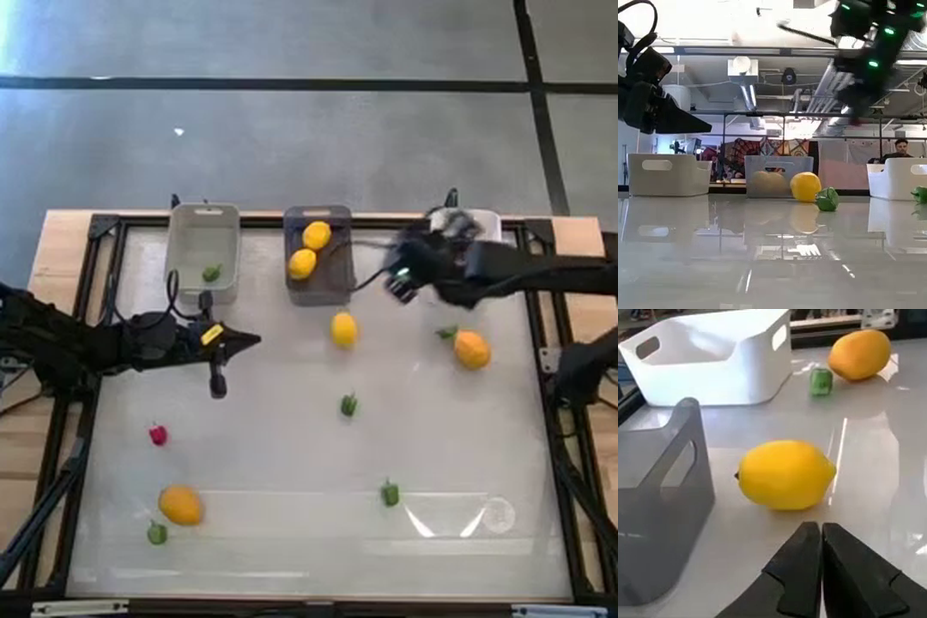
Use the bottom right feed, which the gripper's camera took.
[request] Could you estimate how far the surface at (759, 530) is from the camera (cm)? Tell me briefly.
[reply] I'd say 28.3 cm.
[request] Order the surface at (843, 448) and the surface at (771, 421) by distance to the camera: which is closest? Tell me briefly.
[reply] Going with the surface at (843, 448).
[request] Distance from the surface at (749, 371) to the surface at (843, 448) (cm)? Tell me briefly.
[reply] Best guess: 15.4 cm.
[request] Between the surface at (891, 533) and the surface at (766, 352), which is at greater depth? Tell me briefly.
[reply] Farther: the surface at (766, 352)
